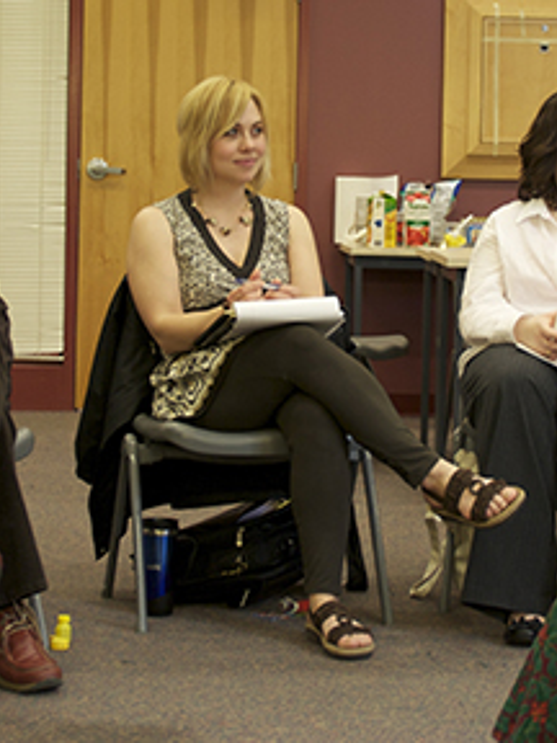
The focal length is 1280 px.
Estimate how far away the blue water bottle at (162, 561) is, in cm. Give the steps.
Edges: (160, 518), (156, 616)
Real size ≈ 20.1 cm
Size in the image = √((160 − 156)² + (616 − 518)²) = 98 px
Depth = focal length × real size / size in the image = 1280 × 20.1 / 98 = 262.5 cm
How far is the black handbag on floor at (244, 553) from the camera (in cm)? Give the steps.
Edges: (172, 553), (301, 553)
Real size ≈ 27.1 cm
Size in the image = 301 − 172 = 129 px
Depth = focal length × real size / size in the image = 1280 × 27.1 / 129 = 268.9 cm
